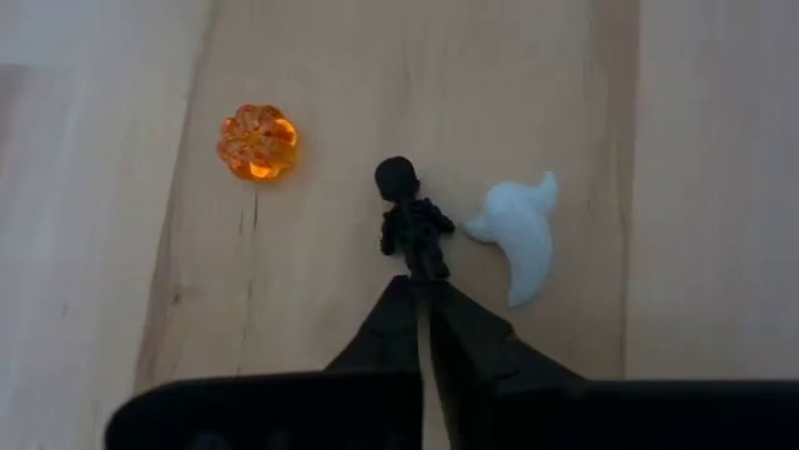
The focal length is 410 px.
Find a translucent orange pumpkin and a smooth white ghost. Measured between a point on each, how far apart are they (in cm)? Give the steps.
Translucent orange pumpkin: at (259, 140), depth: about 11.8 cm
Smooth white ghost: at (518, 234), depth: about 10.9 cm
Difference across the image: about 7.8 cm
Depth difference = 11.8 - 10.9 = 0.9 cm
Distance = sqrt(difference across the image^2 + depth difference^2) = sqrt(7.8^2 + 0.9^2) = 7.9 cm
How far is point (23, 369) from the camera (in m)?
0.126
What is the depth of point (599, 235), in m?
0.106
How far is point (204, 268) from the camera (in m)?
0.122
